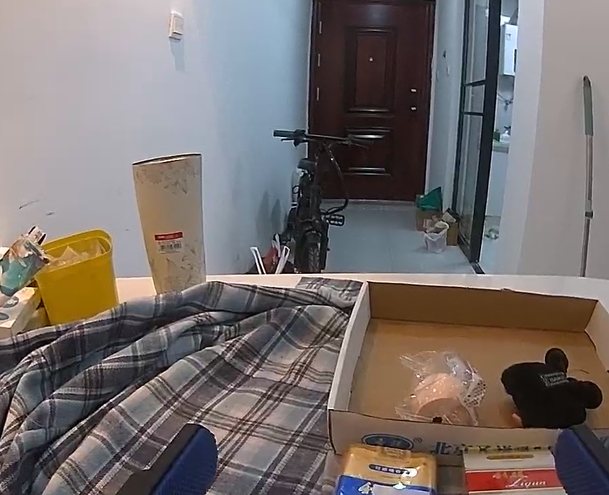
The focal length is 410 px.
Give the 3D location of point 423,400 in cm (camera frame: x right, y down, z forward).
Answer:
(7.2, 9.3, 23.1)

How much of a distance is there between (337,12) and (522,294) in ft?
13.52

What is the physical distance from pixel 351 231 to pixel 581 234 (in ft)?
6.61

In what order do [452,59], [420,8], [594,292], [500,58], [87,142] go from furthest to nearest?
[420,8], [452,59], [500,58], [87,142], [594,292]

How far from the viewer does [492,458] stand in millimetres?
191

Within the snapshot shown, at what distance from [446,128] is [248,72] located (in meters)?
1.97

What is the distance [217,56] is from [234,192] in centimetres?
67.3

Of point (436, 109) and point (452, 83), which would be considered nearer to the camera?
point (452, 83)

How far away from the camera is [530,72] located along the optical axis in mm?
1341

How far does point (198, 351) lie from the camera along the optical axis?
33.4 cm

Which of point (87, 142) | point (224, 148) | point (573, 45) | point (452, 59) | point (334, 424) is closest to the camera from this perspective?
point (334, 424)

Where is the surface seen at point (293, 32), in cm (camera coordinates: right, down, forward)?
(-16.4, -174.2, 301.2)

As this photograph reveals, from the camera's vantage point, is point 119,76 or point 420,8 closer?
point 119,76

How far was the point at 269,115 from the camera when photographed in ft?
8.41

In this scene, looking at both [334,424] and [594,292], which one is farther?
[594,292]

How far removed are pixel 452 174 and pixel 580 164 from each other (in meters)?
1.83

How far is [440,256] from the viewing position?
2.71 metres

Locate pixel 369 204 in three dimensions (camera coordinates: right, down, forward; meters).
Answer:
(0.642, -0.433, 4.081)

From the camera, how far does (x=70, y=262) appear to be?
382 millimetres

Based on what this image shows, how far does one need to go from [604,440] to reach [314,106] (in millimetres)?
4119

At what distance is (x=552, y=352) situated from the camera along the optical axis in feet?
0.87

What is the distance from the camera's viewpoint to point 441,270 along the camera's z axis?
96.76 inches

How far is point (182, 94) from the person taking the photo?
1328mm
